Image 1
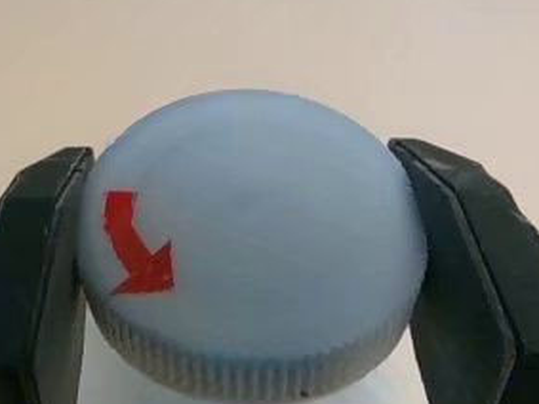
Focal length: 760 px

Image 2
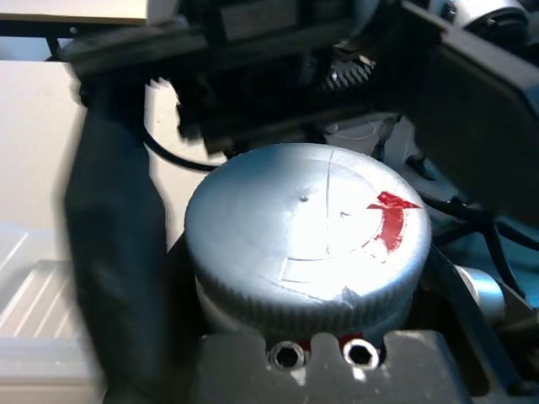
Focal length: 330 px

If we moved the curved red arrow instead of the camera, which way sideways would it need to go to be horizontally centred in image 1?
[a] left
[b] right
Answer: b
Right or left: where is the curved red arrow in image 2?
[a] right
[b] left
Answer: a
